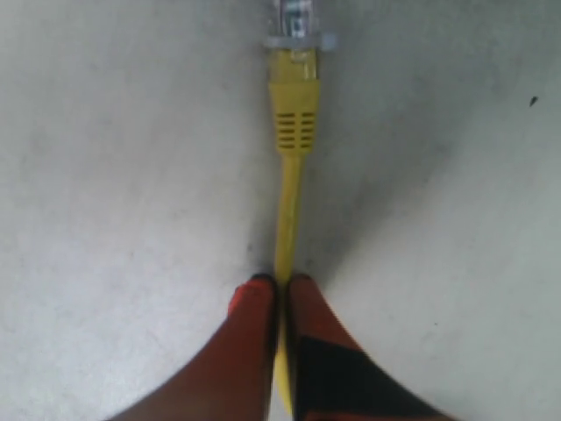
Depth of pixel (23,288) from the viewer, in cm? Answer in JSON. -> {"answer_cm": 12.1}
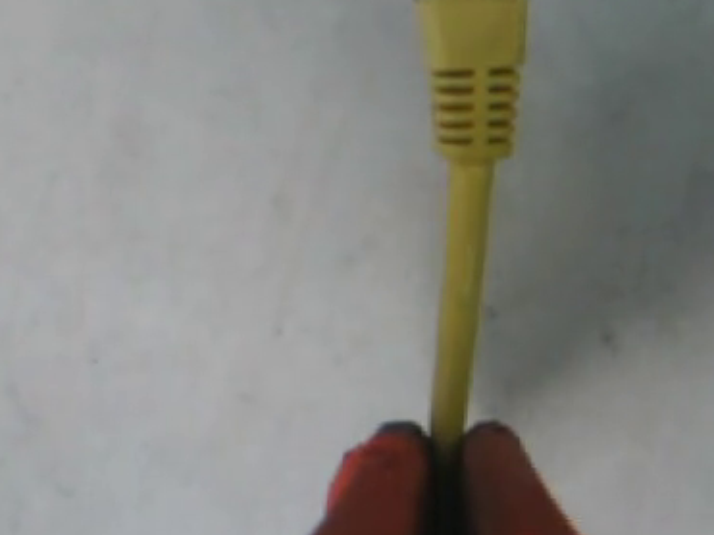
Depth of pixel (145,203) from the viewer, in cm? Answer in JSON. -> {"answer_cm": 14.9}
